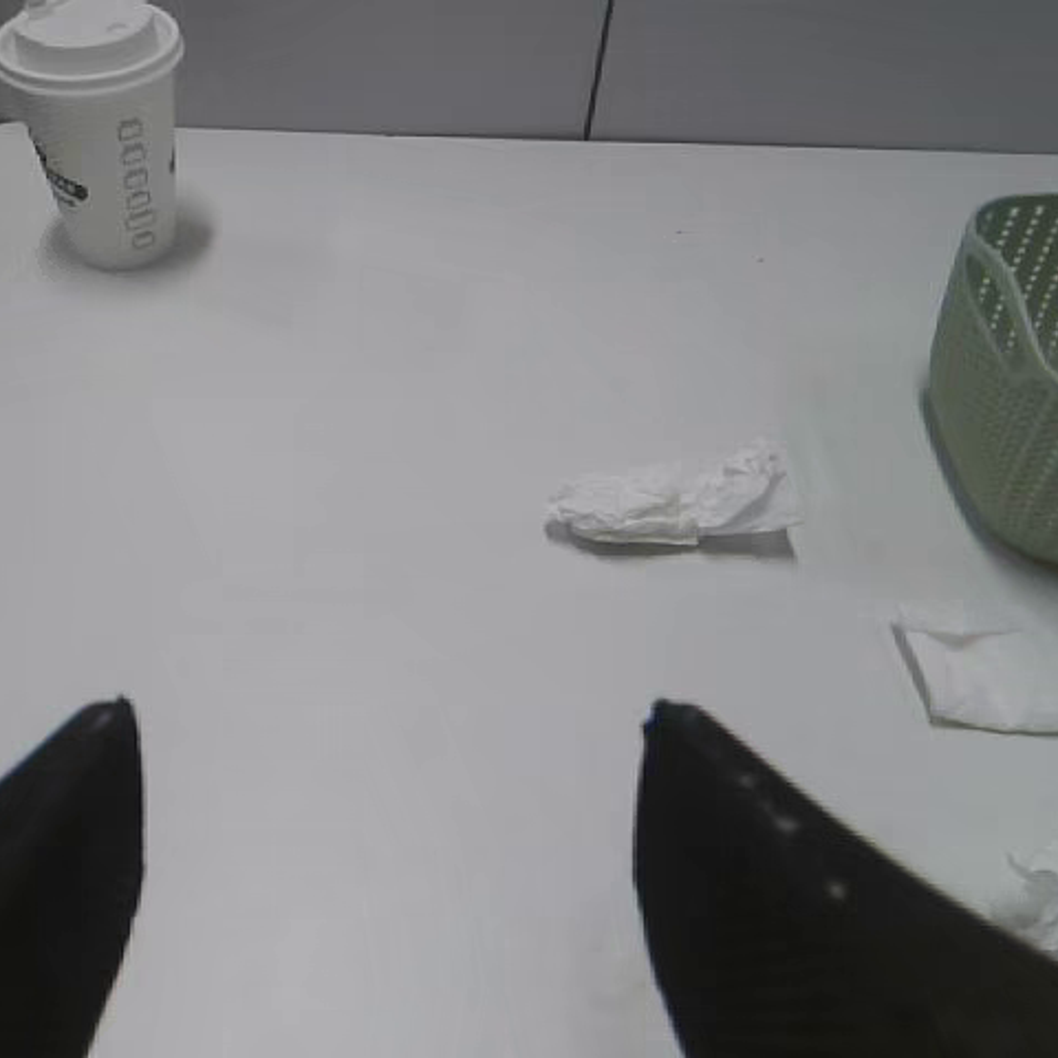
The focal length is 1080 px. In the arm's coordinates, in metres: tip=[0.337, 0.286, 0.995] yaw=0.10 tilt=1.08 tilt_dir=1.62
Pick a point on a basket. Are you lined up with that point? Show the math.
Basket: pixel (997, 395)
Spot straight below the gripper: below the image
Offset right in the image: about 0.260 m
Offset up in the image: about 0.263 m
Image right, in the arm's axes = (cos(yaw), sin(yaw)) = (cos(0.10), sin(0.10)) = (0.995, 0.100)
Image up, in the arm's axes = (-sin(yaw), cos(yaw)) = (-0.100, 0.995)
Move = offset right * image right + offset up * image up = 0.260 * (0.995, 0.100) + 0.263 * (-0.100, 0.995) = (0.232, 0.288) m
New position = tip + move = (0.337, 0.286) + (0.232, 0.288) = (0.569, 0.574) m
Length of the move = sqrt(0.232^2 + 0.288^2) = 0.370 m
Lined up (within 0.02 m)? 0.370 >= 0.02, so no
